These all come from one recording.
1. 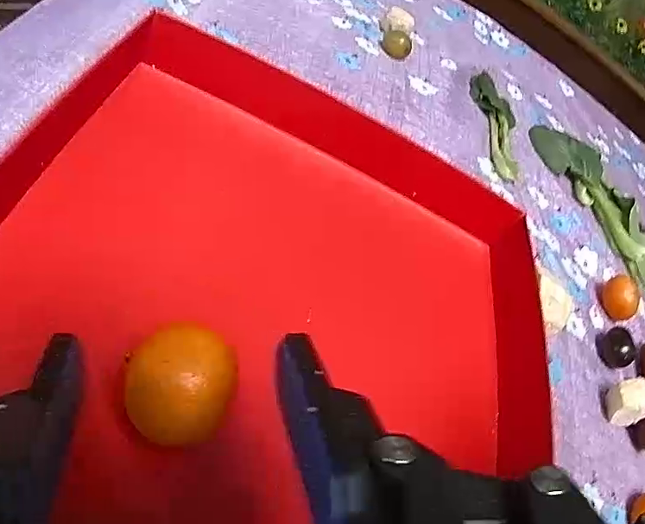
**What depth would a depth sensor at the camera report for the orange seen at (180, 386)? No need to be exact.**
13 cm.

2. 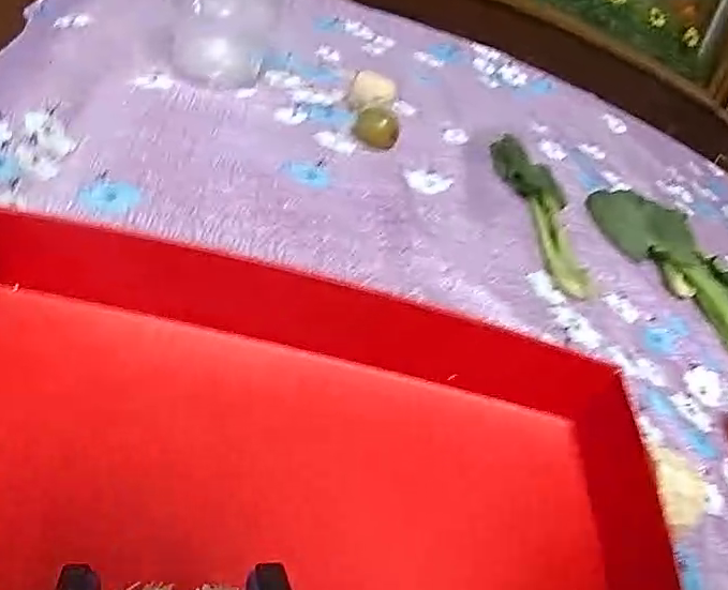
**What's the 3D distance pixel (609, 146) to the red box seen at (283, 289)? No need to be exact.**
46 cm.

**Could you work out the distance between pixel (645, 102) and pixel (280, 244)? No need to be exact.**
138 cm.

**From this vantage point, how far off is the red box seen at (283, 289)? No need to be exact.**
21 cm.

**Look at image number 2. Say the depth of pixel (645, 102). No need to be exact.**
138 cm.

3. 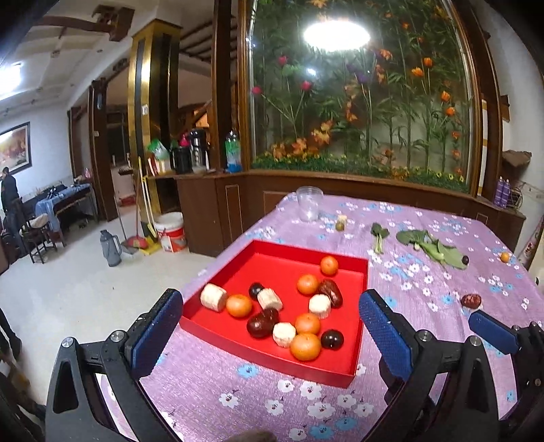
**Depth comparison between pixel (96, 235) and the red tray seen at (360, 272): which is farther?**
Pixel (96, 235).

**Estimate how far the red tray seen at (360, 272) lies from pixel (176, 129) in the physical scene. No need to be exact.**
226 cm.

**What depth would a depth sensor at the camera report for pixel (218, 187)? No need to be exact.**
152 cm.

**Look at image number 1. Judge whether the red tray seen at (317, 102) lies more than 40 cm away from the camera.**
No.

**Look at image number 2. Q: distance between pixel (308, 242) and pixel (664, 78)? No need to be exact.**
137 cm.

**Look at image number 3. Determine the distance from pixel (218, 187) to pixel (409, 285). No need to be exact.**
144 cm.

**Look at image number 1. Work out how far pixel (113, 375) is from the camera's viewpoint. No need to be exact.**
16 cm.

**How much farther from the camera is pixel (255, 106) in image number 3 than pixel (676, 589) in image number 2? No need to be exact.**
122 cm.

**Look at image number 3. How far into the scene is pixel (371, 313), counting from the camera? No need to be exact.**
9 cm.

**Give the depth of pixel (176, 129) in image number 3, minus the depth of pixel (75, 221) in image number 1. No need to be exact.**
171 cm.

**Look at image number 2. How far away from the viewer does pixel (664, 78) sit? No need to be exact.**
134 cm.

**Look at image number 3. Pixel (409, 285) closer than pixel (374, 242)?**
Yes.

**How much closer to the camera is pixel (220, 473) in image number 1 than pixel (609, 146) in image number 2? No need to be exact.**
41 cm.

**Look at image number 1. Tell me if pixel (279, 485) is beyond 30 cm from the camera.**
No.

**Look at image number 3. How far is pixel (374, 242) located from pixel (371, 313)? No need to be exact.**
43 cm.

